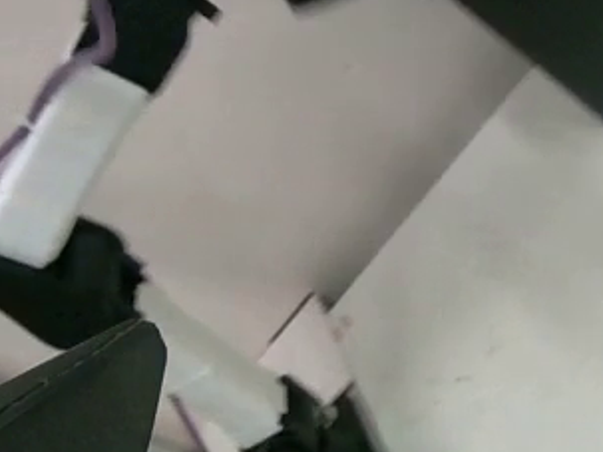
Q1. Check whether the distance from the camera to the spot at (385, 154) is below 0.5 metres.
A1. Nope.

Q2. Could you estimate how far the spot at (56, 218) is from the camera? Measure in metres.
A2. 0.599 metres.

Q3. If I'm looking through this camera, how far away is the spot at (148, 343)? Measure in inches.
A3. 5.9 inches.

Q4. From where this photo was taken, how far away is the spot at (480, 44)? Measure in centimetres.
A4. 101.3 centimetres.

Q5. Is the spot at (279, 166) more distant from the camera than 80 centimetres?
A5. Yep.

